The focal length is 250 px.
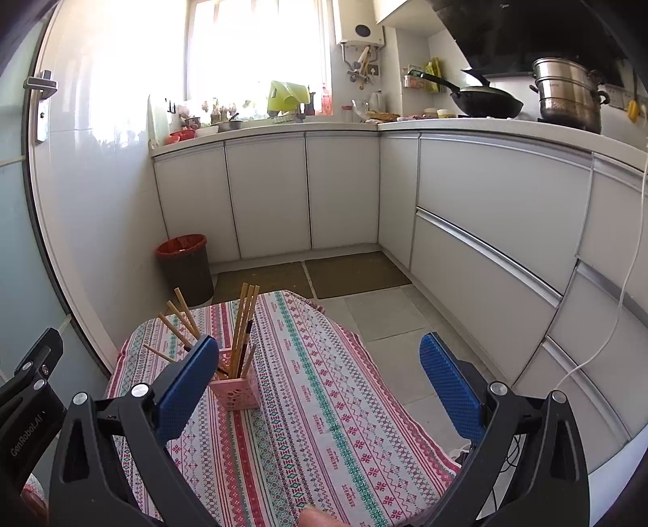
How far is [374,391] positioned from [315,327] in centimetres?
22.6

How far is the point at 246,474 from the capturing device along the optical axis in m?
0.277

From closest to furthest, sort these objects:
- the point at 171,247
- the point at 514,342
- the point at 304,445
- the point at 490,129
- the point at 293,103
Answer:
the point at 304,445
the point at 490,129
the point at 514,342
the point at 171,247
the point at 293,103

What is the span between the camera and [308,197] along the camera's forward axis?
1.270 meters

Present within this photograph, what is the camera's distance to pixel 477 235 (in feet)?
2.178

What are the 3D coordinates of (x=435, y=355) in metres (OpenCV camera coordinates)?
(0.050, 0.038, 0.096)

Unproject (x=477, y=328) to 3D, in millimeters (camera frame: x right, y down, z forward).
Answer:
(529, 204, 699)

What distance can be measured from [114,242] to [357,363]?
2.936ft

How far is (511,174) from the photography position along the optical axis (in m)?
0.473

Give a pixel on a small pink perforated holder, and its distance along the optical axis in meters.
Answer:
(237,391), 0.364 meters

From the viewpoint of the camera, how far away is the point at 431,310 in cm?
101.7

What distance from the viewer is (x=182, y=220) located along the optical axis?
1.173 metres

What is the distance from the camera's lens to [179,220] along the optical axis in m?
1.168

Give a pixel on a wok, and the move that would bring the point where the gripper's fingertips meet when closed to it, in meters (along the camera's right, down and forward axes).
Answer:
[484,101], offset (0.625, -0.668, 0.504)

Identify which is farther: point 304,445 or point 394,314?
point 394,314

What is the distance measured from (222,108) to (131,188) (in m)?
1.006

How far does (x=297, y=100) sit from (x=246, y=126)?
0.388 meters

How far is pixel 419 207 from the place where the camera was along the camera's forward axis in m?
0.970

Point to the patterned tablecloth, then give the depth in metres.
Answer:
[324, 405], 0.400 metres

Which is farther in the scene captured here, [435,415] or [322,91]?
[322,91]
